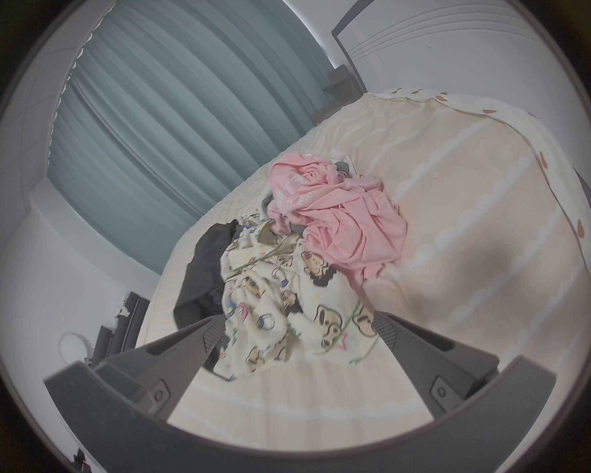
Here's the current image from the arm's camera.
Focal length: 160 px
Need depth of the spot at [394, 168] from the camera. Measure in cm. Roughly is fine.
about 18 centimetres
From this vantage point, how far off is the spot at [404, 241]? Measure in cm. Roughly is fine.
about 17 centimetres
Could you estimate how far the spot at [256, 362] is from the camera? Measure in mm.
about 208 millimetres
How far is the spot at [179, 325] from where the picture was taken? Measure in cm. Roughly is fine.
about 24 centimetres
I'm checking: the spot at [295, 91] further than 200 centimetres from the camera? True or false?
false
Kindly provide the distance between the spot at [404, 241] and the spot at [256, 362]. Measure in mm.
about 274 millimetres
